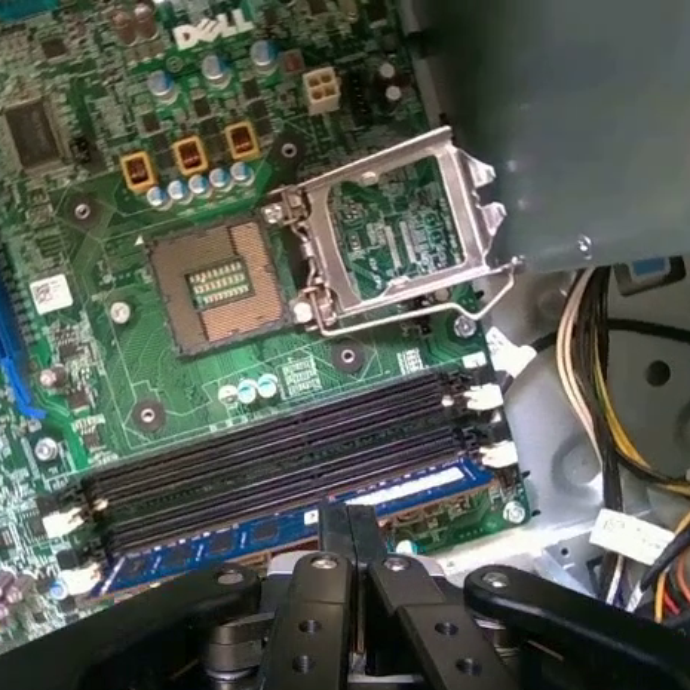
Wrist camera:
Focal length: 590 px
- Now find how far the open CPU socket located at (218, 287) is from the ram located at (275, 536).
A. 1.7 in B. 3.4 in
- B
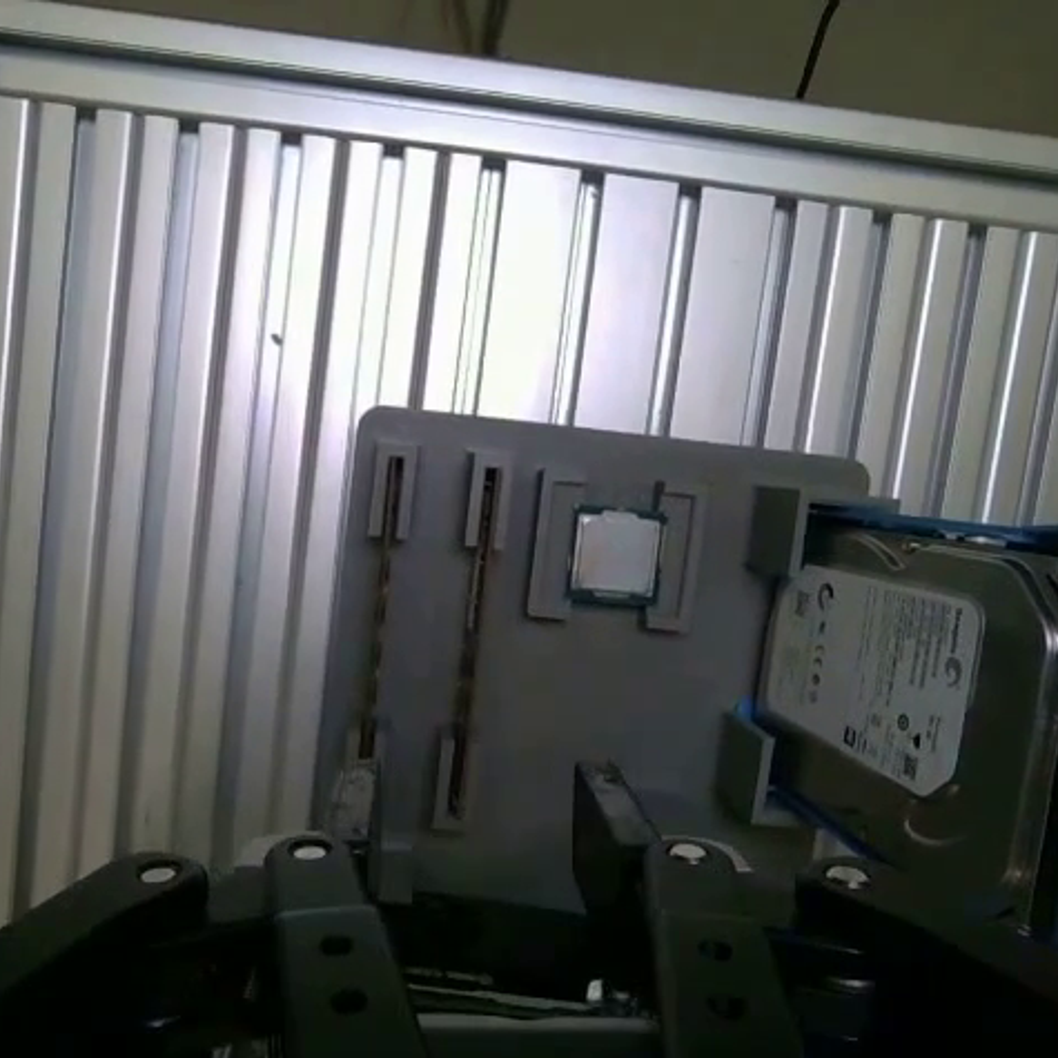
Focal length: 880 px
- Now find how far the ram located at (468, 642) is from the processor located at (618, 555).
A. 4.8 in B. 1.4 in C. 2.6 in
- C
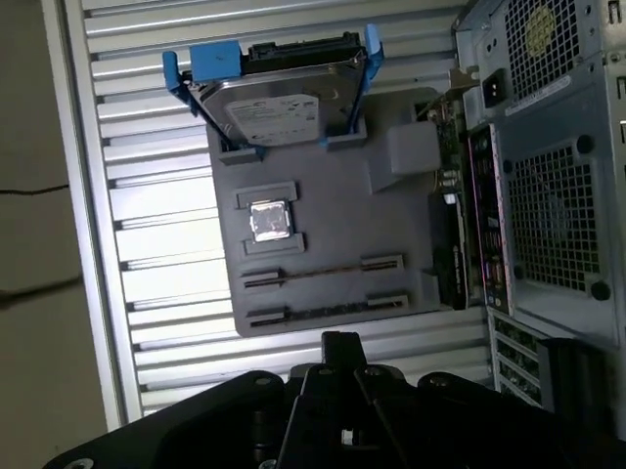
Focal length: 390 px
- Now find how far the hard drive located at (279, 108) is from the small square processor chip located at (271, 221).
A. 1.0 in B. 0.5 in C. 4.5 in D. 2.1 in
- C
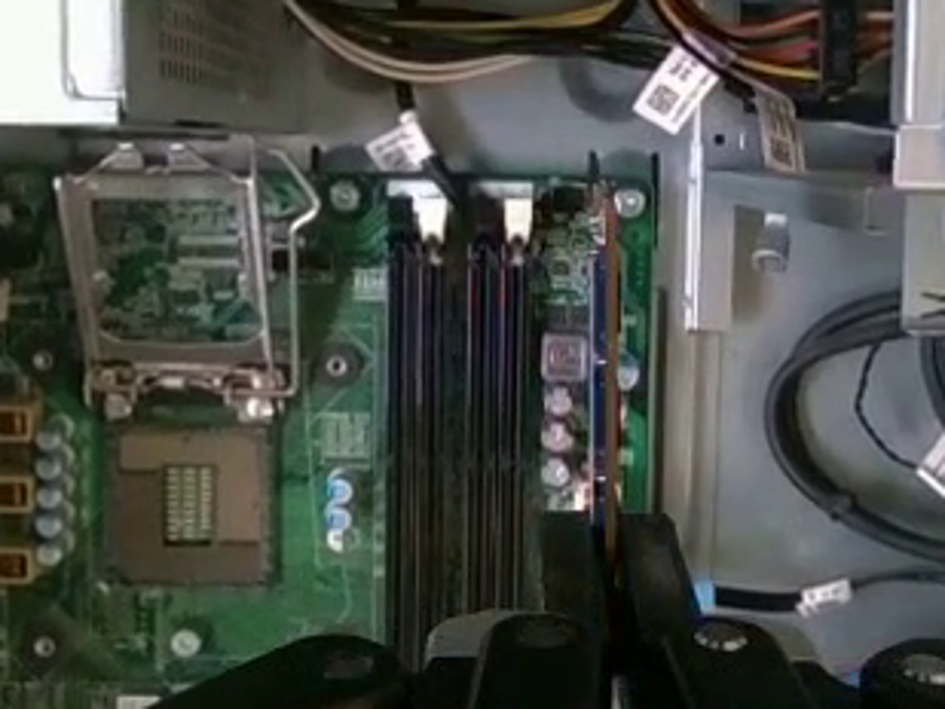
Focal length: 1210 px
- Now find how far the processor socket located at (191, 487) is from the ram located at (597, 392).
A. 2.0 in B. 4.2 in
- B
